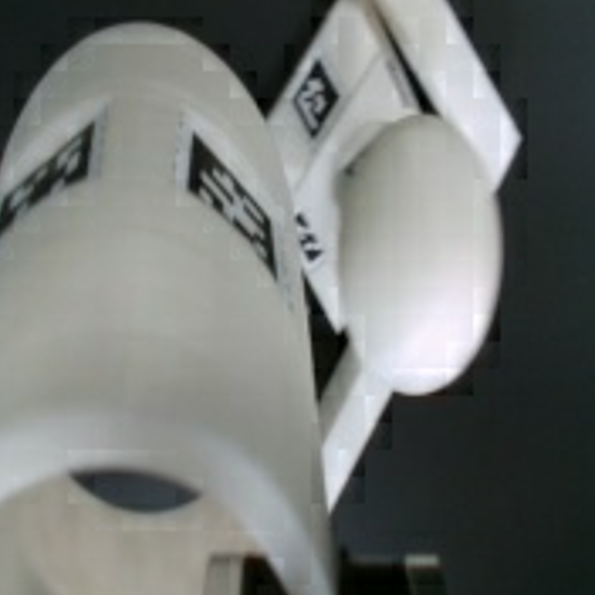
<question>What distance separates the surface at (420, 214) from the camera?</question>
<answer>8 in</answer>
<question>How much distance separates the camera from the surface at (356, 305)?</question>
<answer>8 in</answer>
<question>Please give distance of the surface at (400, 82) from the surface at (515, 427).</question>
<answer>7 in</answer>
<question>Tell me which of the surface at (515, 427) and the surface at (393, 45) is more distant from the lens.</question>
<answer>the surface at (515, 427)</answer>
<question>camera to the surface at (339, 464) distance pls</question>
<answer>13 in</answer>
